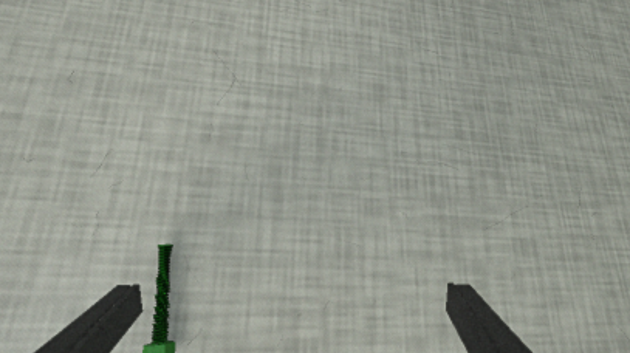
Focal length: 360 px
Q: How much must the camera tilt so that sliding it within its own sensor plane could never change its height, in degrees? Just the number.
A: 19
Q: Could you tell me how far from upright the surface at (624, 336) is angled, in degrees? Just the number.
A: 90
